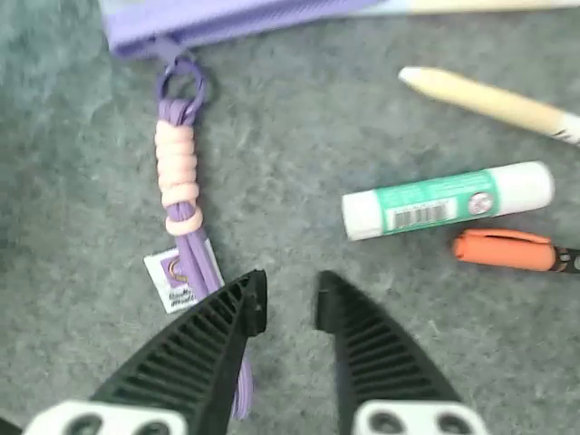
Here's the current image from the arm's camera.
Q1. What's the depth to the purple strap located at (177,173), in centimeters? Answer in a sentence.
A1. In camera coordinates, the purple strap located at (177,173) has a depth of 17.3 centimeters.

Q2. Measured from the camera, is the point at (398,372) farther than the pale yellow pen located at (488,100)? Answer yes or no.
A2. No.

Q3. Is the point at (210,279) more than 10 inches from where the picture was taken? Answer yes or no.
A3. No.

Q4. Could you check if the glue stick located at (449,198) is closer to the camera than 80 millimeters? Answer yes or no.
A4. No.

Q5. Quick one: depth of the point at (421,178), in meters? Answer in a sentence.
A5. In this image, the depth of the point at (421,178) is roughly 0.183 meters.

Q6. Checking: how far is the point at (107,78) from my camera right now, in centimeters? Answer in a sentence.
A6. From the viewpoint of this photo, the point at (107,78) is 17.6 centimeters away.

